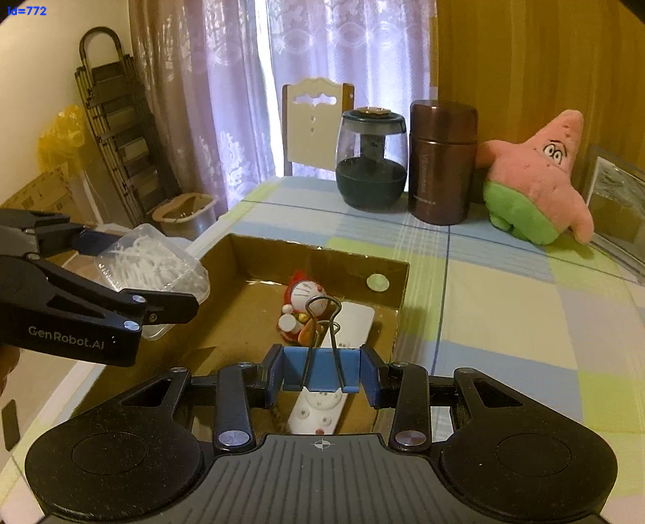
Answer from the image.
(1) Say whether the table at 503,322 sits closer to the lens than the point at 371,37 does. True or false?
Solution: true
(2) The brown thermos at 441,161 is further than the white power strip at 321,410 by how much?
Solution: About 17.5 centimeters further away.
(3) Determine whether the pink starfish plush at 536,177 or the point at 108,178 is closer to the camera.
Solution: The pink starfish plush at 536,177 is closer.
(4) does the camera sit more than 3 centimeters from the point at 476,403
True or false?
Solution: true
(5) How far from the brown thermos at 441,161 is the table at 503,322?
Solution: Best guess: 25.3 centimeters.
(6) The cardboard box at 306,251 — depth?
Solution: The depth is 32.5 centimeters.
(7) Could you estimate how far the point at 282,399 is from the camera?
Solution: It's 24.9 centimeters away.
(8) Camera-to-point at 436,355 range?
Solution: 27.8 centimeters or so.
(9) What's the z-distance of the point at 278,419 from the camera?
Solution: About 23.0 centimeters from the camera.
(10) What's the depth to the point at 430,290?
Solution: Around 34.9 centimeters.
